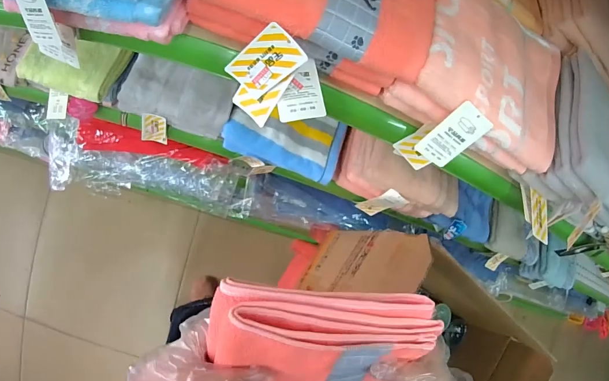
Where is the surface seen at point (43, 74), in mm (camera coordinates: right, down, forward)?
(-408, -201, 436)

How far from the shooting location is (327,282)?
2.407 feet

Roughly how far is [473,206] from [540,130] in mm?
410

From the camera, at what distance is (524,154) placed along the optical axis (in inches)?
12.11

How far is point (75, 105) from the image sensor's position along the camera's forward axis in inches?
20.16

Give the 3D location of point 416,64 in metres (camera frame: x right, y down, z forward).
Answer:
(0.089, -0.103, 0.265)

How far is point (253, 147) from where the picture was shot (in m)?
0.55

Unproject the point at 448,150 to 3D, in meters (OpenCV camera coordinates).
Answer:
(0.134, -0.039, 0.313)

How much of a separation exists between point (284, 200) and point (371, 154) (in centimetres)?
39.2

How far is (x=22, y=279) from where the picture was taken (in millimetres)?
995

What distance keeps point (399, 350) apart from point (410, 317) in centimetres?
2.8

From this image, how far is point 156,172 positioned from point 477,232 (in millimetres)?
733

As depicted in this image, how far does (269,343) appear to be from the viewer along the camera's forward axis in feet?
0.75

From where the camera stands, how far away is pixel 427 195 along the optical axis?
53.1 centimetres

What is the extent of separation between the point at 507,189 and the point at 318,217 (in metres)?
0.56

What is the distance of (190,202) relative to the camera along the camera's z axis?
0.87m

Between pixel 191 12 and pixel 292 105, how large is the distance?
0.12 meters

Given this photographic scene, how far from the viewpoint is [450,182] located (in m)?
0.56
